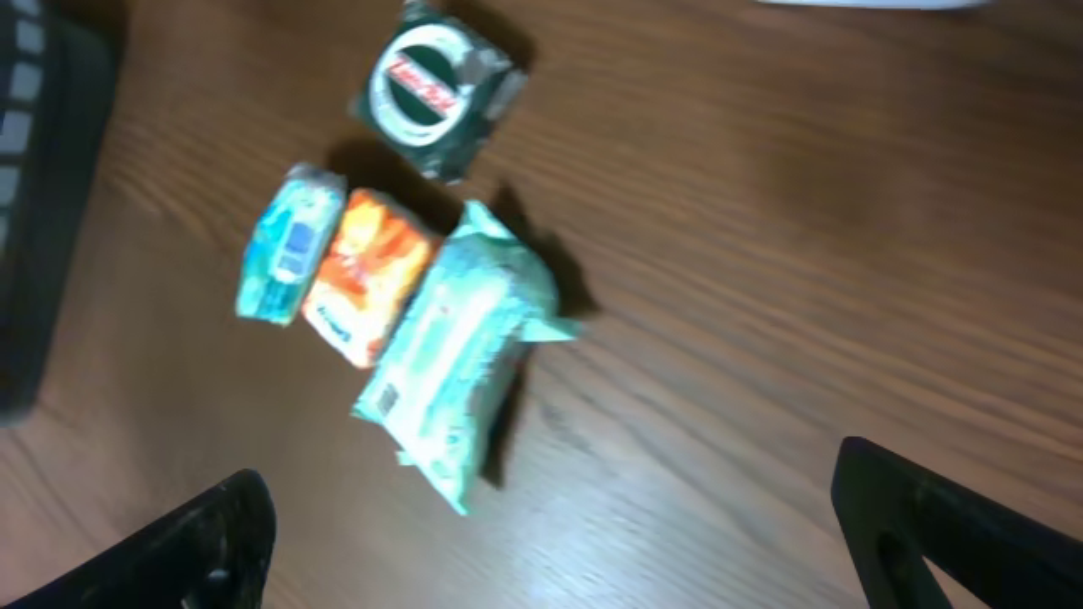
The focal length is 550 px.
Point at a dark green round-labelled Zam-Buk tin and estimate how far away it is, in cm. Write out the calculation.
Position in the image: (445, 82)
Edges: (380, 58), (489, 129)
Span in the image = √((489 - 380)² + (129 - 58)²) = 130 px
Real span ≈ 6.4 cm
Distance = focal length · real span / span in the image = 550 · 6.4 / 130 = 27.1 cm
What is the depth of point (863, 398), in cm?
20.1
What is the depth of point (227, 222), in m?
0.344
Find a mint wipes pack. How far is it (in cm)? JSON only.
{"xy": [483, 307], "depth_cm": 23.1}
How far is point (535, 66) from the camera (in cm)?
25.6
